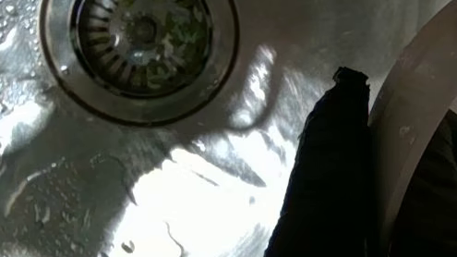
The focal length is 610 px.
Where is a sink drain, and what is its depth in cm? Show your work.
Position in the image: (136, 14)
Edge pixels: (41, 30), (236, 30)
Span in pixels = 236 - 41 = 195 px
True span ≈ 11.6 cm
Depth = focal length × true span / span in pixels = 610 × 11.6 / 195 = 36.3 cm
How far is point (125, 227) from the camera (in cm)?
39.1
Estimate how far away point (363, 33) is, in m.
0.402
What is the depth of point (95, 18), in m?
0.361
